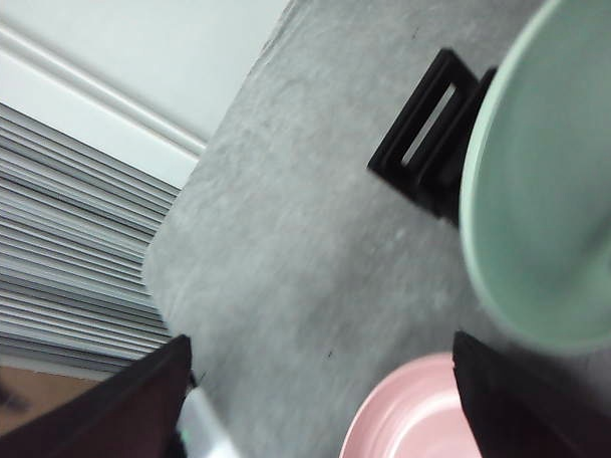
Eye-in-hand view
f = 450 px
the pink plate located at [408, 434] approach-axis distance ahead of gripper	174 millimetres
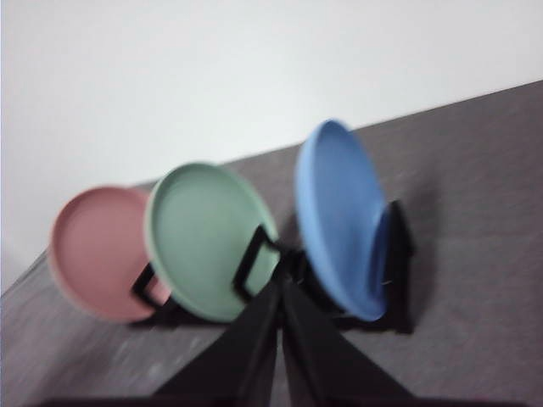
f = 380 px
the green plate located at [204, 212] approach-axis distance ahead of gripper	341 millimetres
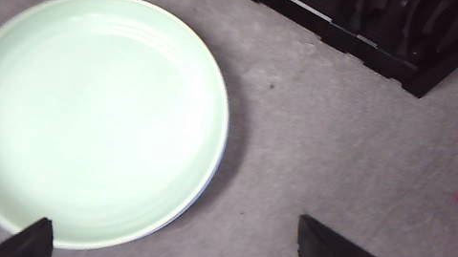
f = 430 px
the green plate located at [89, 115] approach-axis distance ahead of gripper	229 millimetres
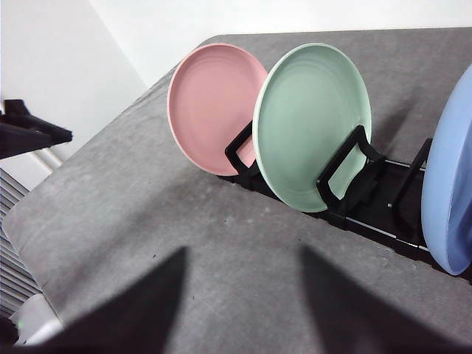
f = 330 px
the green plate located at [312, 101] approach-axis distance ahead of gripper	319 millimetres
